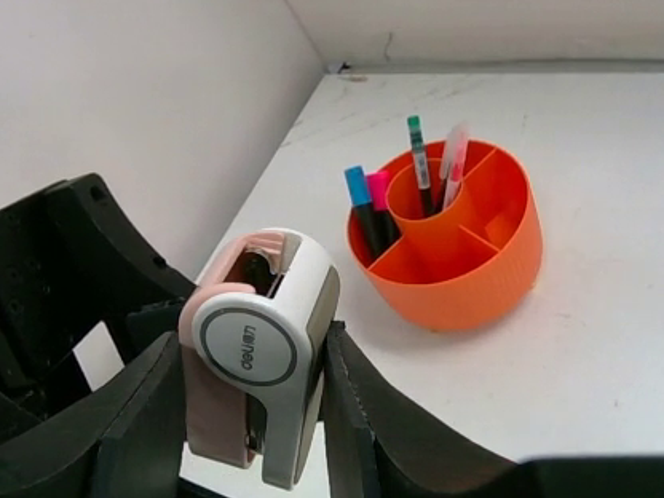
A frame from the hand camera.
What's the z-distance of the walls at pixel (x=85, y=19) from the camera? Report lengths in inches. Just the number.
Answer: 24.1
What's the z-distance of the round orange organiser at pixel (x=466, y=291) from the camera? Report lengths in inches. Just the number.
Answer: 18.9
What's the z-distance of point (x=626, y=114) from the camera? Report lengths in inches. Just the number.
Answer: 24.0
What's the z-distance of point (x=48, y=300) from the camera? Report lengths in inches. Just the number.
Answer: 7.4
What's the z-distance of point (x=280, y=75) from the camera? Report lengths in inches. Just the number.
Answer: 32.8
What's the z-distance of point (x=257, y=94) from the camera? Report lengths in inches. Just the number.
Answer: 31.8
